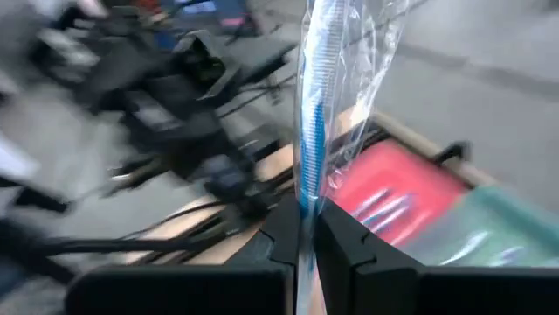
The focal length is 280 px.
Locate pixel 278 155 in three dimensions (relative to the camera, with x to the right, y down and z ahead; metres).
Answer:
(-0.005, -0.008, 0.775)

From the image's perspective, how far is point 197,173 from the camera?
25.7cm

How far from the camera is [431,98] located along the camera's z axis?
82.39 inches

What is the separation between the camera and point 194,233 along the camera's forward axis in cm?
67.1

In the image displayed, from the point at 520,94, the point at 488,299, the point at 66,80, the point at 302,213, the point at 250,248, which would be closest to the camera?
the point at 488,299

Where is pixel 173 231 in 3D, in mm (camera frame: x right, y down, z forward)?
(-268, 183, 708)

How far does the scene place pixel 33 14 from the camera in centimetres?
20.2

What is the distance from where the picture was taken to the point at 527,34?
2.195m

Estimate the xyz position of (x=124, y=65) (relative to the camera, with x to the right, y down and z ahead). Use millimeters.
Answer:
(-119, -71, 215)

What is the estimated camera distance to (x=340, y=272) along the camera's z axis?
0.226 feet

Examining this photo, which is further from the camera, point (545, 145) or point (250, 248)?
point (545, 145)

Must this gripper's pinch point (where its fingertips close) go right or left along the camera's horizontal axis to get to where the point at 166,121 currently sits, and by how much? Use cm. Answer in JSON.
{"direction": "left", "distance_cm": 10.1}

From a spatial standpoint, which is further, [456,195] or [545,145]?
[545,145]

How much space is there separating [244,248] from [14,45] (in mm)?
247

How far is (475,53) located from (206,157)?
2.742 m

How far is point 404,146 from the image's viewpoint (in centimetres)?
62.4

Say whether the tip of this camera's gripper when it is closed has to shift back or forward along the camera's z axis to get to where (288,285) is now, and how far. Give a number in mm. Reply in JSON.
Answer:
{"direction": "back", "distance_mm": 73}

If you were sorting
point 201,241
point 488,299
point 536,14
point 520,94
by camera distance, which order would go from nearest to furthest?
point 488,299, point 201,241, point 520,94, point 536,14

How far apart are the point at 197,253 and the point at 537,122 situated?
6.525ft

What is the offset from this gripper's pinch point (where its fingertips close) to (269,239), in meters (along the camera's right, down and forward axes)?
(-0.013, 0.001, -0.040)

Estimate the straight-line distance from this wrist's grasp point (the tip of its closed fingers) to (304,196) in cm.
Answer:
1.3

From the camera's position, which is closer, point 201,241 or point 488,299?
point 488,299

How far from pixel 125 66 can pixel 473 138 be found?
77.57 inches

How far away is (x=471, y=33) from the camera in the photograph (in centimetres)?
248.9

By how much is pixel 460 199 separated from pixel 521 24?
8.984 ft

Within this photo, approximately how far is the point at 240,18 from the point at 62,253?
672 mm

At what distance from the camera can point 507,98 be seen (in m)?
1.824
